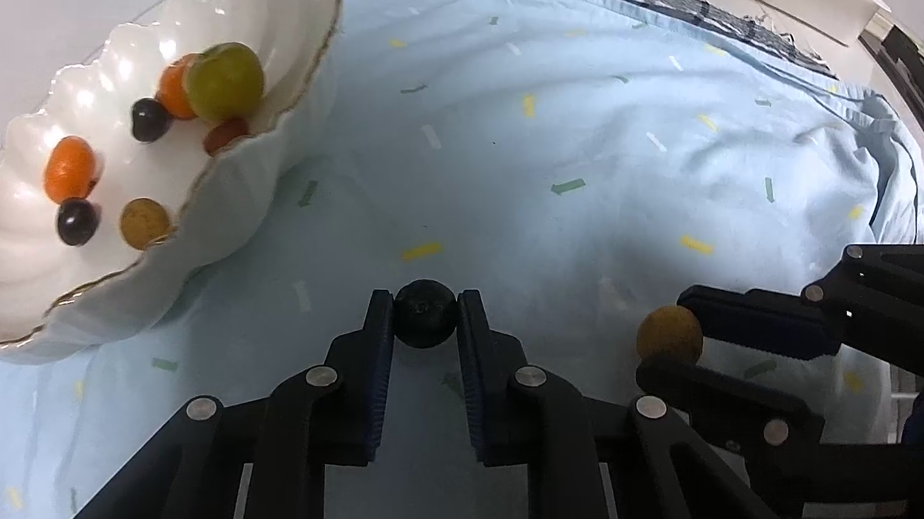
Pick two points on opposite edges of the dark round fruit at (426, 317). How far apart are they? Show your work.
True size ≈ 2.2 cm
Opposite edges: (426, 279), (426, 349)
Size in the image = 349 − 279 = 70 px
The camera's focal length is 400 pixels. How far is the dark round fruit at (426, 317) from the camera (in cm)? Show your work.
Depth = focal length × true size ÷ size in the image = 400 × 2.2 ÷ 70 = 12.6 cm
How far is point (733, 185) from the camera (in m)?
0.15
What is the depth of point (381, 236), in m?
0.16
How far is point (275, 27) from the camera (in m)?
0.22
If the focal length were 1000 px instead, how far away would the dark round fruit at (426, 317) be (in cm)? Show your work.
Depth = focal length × true size ÷ size in the image = 1000 × 2.2 ÷ 70 = 31.4 cm
